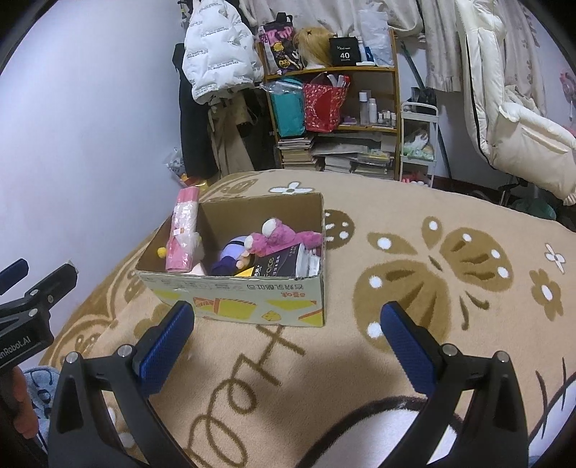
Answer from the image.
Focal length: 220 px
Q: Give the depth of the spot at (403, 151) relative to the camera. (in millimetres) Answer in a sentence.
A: The distance from the camera to the spot at (403, 151) is 945 mm.
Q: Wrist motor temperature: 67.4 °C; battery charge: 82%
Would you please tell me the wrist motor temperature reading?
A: The wrist motor temperature reading is 67.4 °C.
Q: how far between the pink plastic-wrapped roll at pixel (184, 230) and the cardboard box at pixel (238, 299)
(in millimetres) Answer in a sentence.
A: The pink plastic-wrapped roll at pixel (184, 230) and the cardboard box at pixel (238, 299) sit about 136 mm from each other.
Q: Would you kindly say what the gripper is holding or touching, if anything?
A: The gripper doesn't appear to be holding or touching anything.
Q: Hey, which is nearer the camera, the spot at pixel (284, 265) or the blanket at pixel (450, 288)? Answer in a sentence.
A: Comparing how far the spot at pixel (284, 265) and the blanket at pixel (450, 288) are from the camera, the nearer is the spot at pixel (284, 265).
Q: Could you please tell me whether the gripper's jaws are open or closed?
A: They are open.
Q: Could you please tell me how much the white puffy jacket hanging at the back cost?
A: Sorry, the photo can't show that.
